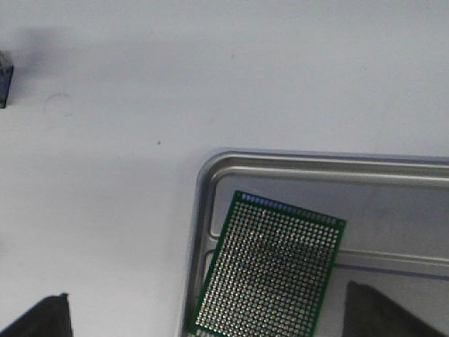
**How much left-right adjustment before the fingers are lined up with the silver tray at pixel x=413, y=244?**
right by 10.0 centimetres

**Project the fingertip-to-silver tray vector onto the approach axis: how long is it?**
8.9 centimetres

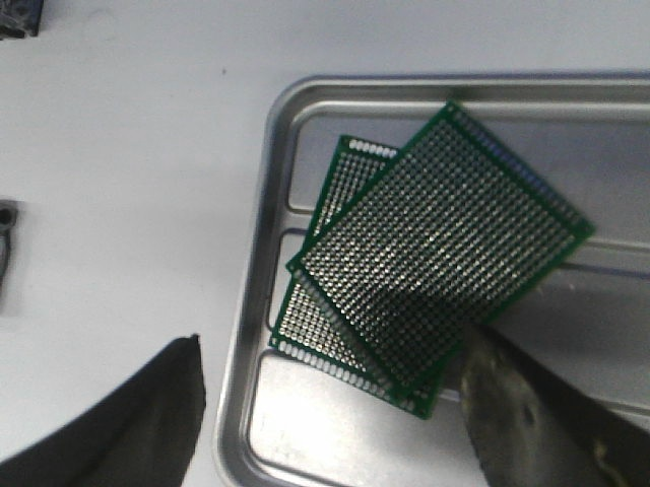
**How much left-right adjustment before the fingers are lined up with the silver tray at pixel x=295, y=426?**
left by 1.2 centimetres

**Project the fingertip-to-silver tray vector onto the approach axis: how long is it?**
3.8 centimetres

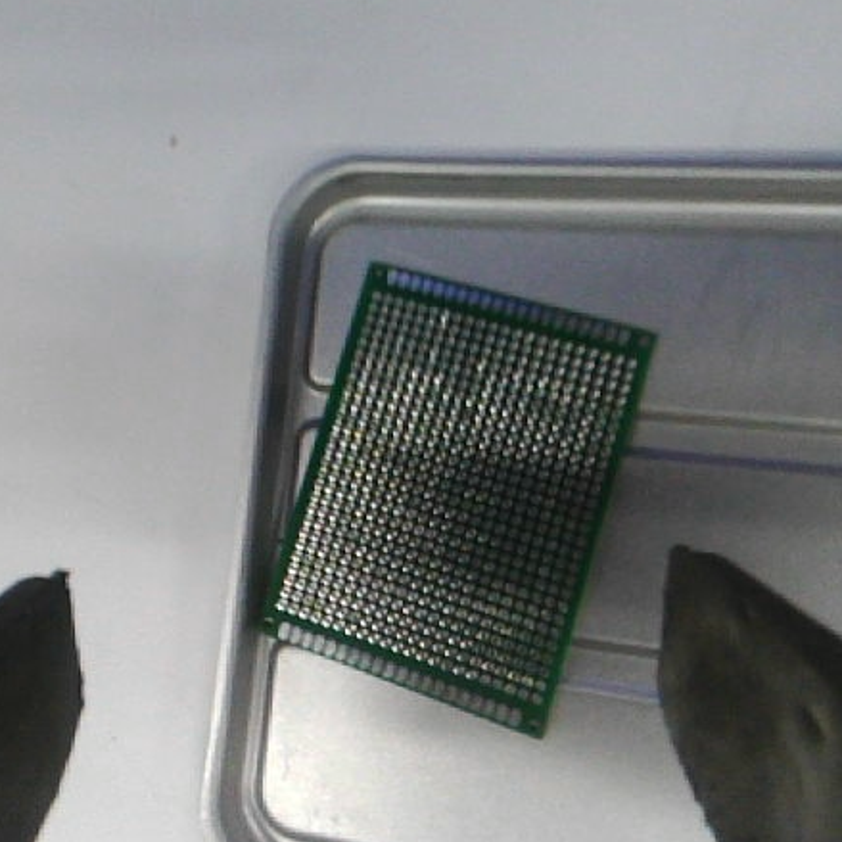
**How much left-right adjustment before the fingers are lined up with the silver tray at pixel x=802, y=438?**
right by 8.0 centimetres

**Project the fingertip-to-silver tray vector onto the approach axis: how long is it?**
5.9 centimetres

